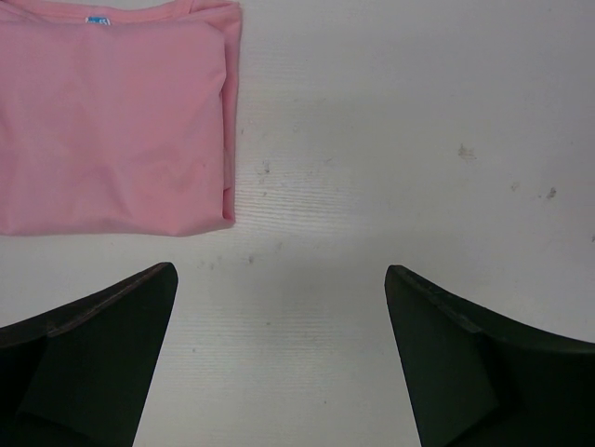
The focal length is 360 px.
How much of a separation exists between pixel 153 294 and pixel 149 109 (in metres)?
0.24

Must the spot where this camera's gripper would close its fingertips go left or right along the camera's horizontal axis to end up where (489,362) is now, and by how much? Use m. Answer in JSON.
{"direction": "right", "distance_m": 0.045}

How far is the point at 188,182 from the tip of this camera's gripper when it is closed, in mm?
198

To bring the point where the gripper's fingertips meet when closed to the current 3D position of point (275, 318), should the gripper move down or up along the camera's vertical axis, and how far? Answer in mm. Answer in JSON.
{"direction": "down", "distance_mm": 68}

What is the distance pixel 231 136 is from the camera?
341mm

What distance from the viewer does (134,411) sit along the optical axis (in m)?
0.11

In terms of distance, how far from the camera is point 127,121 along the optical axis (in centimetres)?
32.2

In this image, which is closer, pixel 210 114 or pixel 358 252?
pixel 210 114

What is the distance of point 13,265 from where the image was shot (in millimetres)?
342

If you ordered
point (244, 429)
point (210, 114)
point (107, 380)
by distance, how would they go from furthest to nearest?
point (244, 429) > point (210, 114) > point (107, 380)

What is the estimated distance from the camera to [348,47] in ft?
1.15

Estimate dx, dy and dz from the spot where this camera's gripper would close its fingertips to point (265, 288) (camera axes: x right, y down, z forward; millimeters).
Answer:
(-21, 39, 197)

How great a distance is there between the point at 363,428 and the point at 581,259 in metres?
0.27

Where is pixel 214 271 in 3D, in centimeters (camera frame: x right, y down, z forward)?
(-7.5, 4.0, 34.5)

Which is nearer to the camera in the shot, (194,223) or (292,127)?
(194,223)

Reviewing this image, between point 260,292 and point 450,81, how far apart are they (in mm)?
275

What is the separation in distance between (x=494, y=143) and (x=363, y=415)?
29.2cm

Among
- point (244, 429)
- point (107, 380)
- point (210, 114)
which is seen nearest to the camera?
point (107, 380)

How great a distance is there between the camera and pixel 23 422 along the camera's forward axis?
68 mm

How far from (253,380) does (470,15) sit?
412mm

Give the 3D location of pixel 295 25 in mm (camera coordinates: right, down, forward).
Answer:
(1, -197, 349)

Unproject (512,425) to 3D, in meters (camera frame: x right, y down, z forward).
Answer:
(0.042, 0.037, 0.068)

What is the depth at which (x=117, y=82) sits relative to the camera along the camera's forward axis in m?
0.32

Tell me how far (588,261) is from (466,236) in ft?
0.41

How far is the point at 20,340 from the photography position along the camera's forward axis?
0.07 meters

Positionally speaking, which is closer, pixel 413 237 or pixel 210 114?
pixel 210 114

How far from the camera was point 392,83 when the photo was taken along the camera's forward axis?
0.35 metres
